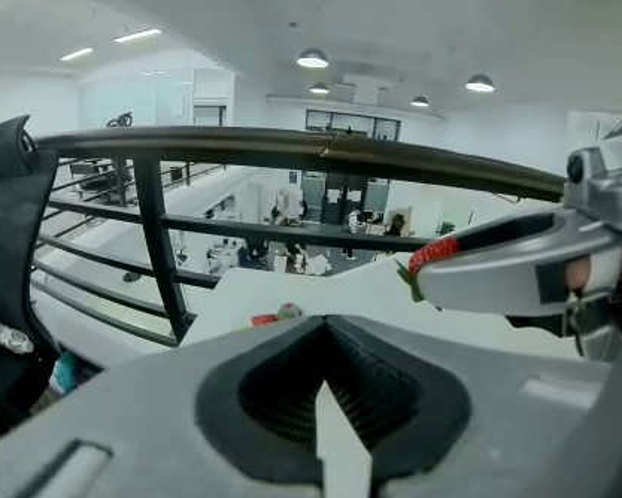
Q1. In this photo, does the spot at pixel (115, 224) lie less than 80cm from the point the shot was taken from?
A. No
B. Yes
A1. A

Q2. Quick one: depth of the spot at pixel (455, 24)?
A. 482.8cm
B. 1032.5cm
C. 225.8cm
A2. C

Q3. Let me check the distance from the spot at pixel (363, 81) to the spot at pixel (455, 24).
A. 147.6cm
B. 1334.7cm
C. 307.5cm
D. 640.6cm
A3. C

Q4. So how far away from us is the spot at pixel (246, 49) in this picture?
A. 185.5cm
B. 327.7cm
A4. B

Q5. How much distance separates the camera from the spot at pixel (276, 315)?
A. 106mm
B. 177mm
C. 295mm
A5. C

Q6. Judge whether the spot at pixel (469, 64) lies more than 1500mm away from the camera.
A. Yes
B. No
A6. A

